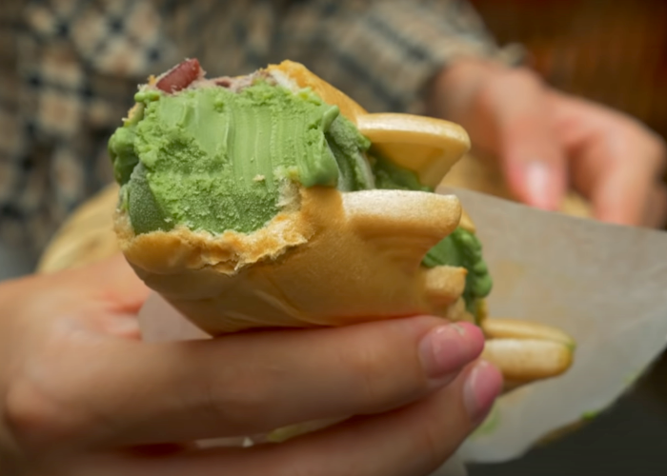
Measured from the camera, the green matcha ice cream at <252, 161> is 207 mm away.
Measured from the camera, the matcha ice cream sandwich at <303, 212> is 203 mm away.
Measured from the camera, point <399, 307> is 235 mm away.
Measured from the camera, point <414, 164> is 232 mm away.
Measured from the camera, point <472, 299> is 265 mm away.
